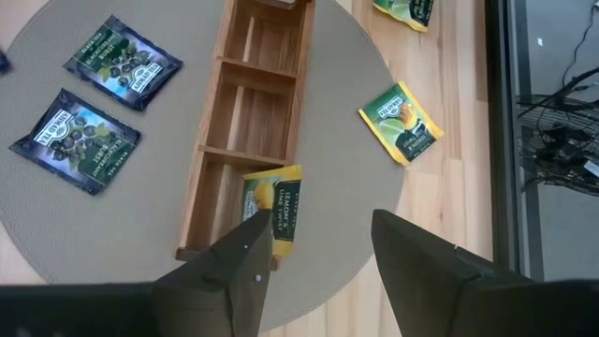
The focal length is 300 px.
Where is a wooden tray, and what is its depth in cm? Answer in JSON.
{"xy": [246, 140], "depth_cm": 28.4}
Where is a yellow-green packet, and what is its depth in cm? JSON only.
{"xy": [400, 123], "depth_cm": 32.3}
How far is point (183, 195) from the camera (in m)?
0.269
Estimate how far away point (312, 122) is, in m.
0.309
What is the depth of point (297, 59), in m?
0.272
